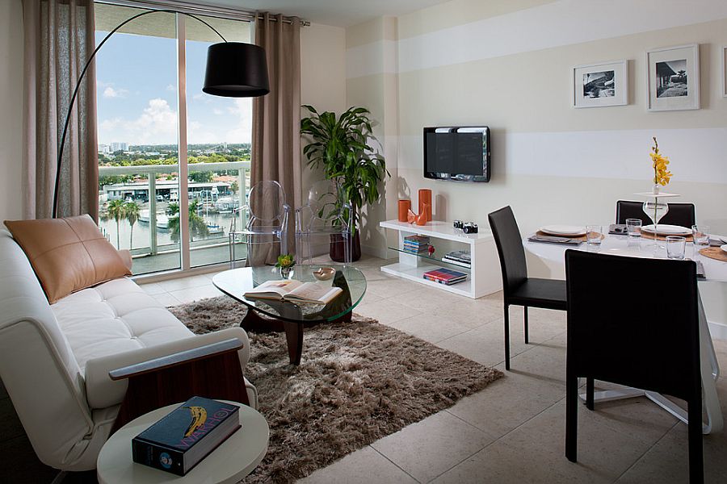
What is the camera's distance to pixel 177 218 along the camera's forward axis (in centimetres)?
512

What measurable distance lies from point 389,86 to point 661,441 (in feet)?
14.0

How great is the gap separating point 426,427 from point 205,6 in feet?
14.1

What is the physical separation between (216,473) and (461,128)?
407cm

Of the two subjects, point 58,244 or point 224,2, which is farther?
point 224,2

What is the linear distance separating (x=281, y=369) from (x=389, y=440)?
2.87ft

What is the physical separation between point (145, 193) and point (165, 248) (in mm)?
553

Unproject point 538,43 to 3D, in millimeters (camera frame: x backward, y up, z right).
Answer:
(-4219, 1572, 1386)

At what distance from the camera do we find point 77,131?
14.0 ft

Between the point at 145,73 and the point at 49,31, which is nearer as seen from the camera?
the point at 49,31

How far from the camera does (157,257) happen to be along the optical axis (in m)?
5.07

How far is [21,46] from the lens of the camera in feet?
13.4

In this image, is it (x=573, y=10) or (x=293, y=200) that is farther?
(x=293, y=200)

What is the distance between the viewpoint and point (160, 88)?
4.88 metres

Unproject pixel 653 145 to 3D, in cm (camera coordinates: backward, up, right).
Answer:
(-357, 65, 195)

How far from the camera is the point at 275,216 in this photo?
535 cm

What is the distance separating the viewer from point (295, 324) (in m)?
2.92

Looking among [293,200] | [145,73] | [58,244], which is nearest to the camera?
[58,244]

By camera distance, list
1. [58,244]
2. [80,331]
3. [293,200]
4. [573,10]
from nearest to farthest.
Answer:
[80,331], [58,244], [573,10], [293,200]

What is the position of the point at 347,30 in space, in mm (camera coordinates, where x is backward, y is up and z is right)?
(-5984, 2384, -177)

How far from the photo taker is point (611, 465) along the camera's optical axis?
6.77 feet

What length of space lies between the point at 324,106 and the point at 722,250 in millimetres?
4436

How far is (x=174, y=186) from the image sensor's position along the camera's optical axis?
16.7 feet
